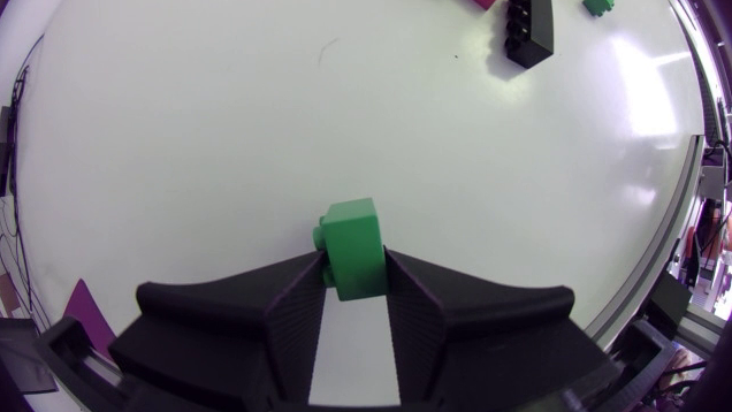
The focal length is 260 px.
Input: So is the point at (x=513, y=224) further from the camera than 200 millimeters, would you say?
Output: No
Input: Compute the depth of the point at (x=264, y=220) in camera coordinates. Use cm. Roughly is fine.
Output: Looking through the camera, the point at (x=264, y=220) is about 14 centimeters away.
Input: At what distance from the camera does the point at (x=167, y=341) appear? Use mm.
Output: The estimated depth of the point at (x=167, y=341) from the camera is 40 millimeters.
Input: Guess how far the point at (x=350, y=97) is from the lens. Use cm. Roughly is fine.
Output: The point at (x=350, y=97) appears at a camera distance of 14 centimeters.
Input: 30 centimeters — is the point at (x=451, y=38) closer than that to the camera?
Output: Yes
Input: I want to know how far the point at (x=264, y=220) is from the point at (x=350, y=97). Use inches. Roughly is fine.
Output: The distance of the point at (x=264, y=220) from the point at (x=350, y=97) is about 3 inches.
